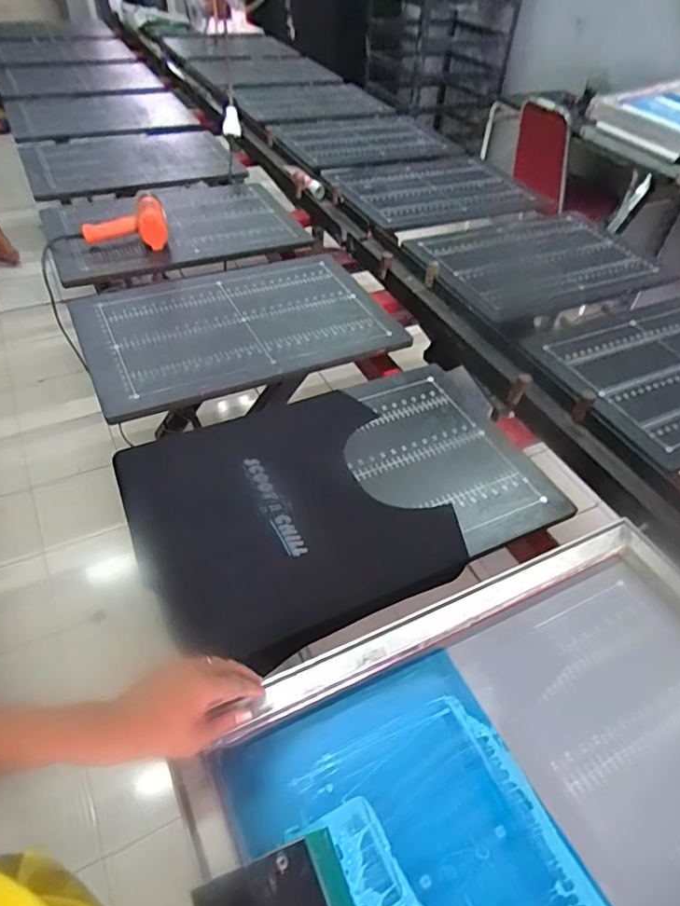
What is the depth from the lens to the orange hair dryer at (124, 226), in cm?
120.3
